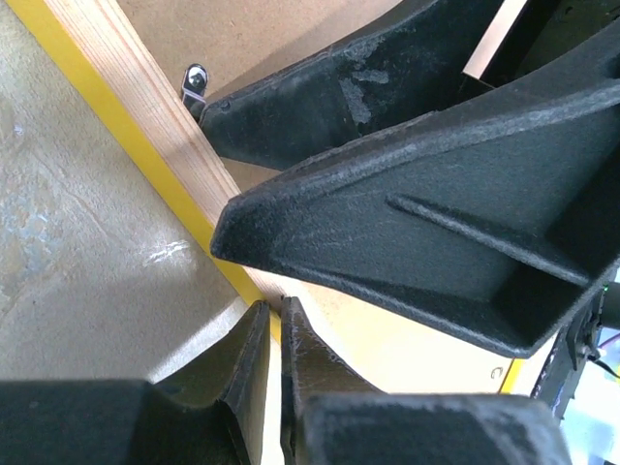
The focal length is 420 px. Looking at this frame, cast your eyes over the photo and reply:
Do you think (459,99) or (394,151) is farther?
(459,99)

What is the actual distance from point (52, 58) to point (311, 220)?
8.2cm

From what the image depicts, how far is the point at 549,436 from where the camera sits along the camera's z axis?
1.25 inches

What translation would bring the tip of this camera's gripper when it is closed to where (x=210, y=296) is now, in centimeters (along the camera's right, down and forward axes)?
(-2.4, -0.3, 0.2)

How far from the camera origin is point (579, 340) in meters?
0.52

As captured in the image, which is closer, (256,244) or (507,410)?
(507,410)

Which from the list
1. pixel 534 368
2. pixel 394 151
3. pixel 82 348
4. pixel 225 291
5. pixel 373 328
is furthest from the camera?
pixel 534 368

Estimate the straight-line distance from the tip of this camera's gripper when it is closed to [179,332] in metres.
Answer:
0.04

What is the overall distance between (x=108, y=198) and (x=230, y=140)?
0.04 meters

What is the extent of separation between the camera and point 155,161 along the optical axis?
0.379ft

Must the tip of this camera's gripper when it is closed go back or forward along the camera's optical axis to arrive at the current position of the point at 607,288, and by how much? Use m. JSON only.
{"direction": "forward", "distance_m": 0.409}

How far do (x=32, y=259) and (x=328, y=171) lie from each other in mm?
86

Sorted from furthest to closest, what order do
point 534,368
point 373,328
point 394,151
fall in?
point 534,368
point 373,328
point 394,151

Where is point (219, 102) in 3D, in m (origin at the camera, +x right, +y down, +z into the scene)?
(-0.026, -0.038, 0.121)

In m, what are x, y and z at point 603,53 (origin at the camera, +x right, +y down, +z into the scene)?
(0.052, -0.032, 0.075)

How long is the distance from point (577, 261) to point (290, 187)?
6.7cm

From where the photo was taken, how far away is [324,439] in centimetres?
3.1

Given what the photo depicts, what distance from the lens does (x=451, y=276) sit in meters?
0.10

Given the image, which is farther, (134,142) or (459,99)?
(459,99)

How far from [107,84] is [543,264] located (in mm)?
110

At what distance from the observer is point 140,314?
132 mm

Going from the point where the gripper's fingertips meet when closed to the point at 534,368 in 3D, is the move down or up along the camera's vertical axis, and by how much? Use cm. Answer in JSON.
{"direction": "down", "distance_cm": 11.7}

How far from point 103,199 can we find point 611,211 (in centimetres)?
12.8

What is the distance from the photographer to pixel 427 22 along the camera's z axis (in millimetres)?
120

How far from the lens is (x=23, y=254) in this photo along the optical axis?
107 mm

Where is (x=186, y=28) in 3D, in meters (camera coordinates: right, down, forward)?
(-0.037, -0.060, 0.122)

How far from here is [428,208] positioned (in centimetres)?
8.4
